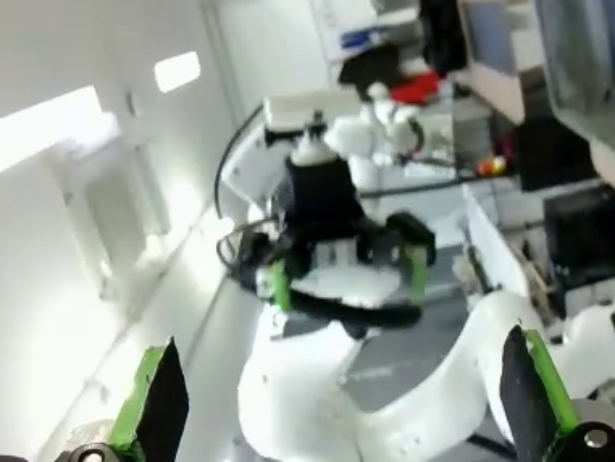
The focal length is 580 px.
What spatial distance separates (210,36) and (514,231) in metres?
3.644

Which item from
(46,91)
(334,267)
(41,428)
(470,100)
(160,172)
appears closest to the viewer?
(334,267)

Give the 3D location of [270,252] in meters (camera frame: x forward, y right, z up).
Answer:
(0.433, -0.027, -0.016)

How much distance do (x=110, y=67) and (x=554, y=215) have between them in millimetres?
2492

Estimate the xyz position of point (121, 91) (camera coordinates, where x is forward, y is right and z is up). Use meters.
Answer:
(3.286, -1.087, 0.810)

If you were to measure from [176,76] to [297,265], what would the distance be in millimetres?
4095

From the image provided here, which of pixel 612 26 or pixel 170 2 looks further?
pixel 170 2

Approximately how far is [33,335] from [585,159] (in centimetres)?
205.3

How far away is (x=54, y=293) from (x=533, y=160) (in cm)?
186.2

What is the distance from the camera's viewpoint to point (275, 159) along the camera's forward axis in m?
0.519

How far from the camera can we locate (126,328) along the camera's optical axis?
274.8 cm

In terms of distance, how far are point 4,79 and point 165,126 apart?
1.701 metres

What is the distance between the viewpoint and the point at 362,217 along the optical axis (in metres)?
0.477

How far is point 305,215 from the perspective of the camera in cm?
47.6

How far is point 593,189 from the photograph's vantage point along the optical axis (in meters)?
2.517

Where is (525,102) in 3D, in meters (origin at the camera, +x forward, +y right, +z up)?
(1.715, 0.675, 0.388)

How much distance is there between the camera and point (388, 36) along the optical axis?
5.291m

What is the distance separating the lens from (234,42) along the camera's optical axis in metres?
5.550

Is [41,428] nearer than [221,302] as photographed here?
Yes

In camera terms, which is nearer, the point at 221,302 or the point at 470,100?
the point at 470,100

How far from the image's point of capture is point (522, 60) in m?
1.727

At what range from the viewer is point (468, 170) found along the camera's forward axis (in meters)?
2.005

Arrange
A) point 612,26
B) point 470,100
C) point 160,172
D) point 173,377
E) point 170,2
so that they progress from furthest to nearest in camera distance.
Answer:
point 170,2 → point 160,172 → point 470,100 → point 612,26 → point 173,377
